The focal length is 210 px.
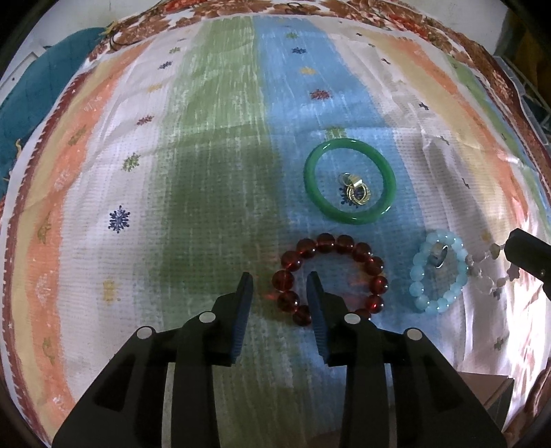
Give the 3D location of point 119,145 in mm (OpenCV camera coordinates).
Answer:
(-164, -84, 159)

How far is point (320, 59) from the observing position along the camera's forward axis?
0.212 m

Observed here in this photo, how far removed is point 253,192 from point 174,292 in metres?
0.089

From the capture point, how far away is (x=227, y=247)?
0.444 feet

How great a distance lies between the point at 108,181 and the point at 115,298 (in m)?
0.107

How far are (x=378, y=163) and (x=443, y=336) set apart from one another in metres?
0.156

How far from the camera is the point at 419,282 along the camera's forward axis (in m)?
0.126

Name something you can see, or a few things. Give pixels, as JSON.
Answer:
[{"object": "light blue bracelet", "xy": [418, 288]}, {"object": "red bead bracelet", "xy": [374, 267]}]

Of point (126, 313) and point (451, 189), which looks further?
point (451, 189)

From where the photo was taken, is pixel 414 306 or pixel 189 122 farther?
pixel 189 122

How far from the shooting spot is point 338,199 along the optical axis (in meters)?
0.150

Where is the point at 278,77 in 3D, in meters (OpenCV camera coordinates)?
(-0.001, -0.168, 0.194)

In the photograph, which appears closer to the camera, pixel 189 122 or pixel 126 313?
pixel 126 313

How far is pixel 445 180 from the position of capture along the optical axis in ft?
0.507

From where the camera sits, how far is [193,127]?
0.168 metres

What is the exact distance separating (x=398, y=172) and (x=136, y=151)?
0.239 metres

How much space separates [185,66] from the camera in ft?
0.661

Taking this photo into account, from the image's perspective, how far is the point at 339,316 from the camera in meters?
0.079
